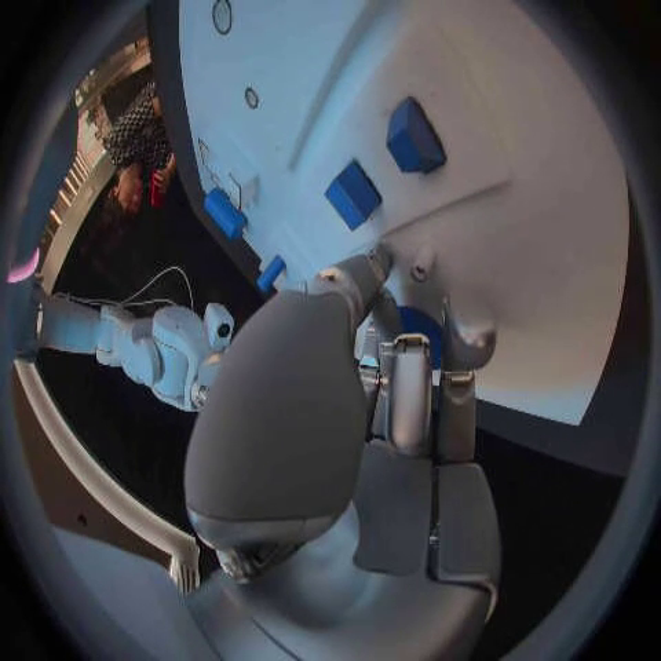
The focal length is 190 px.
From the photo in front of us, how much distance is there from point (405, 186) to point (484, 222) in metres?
0.037

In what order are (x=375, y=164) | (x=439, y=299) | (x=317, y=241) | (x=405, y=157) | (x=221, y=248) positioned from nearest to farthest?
(x=405, y=157) < (x=375, y=164) < (x=439, y=299) < (x=317, y=241) < (x=221, y=248)

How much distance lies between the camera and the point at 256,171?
0.133 meters

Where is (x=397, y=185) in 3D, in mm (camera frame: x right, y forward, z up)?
(29, 69, 51)

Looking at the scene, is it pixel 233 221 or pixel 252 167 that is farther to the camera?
pixel 233 221

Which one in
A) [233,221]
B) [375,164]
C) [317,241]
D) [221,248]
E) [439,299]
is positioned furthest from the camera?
[221,248]

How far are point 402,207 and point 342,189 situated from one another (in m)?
0.029

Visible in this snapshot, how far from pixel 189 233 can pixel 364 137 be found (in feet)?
2.176

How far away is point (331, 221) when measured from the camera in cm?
11.9

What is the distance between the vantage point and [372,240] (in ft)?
0.341

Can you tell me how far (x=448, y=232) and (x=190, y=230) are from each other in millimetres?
696

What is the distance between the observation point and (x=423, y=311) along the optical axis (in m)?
0.124

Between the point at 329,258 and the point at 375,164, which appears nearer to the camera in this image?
the point at 375,164

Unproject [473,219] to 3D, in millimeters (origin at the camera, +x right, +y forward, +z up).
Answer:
(61, 60, 39)

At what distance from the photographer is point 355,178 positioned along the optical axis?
0.239 ft

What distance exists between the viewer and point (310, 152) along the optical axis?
0.287 feet

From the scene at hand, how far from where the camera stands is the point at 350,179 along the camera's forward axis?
0.235 ft

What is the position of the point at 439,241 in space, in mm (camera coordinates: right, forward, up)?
(55, 80, 36)

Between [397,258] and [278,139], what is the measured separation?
0.320 feet

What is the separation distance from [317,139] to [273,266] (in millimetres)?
137

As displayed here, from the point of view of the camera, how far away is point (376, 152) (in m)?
0.064

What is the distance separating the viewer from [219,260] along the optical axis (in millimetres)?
542
